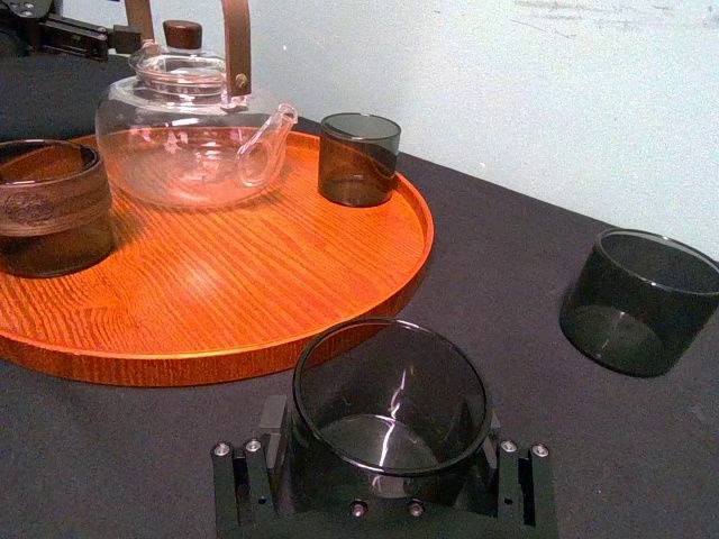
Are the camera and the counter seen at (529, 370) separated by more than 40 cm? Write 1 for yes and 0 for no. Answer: 0
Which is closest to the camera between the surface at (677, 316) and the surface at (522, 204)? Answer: surface at (677, 316)
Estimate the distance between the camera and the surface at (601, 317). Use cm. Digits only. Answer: 24.4
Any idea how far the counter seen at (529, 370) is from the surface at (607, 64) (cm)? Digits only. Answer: 29.3
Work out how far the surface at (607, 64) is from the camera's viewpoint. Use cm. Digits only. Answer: 37.5
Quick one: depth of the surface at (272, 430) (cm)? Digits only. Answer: 15.7
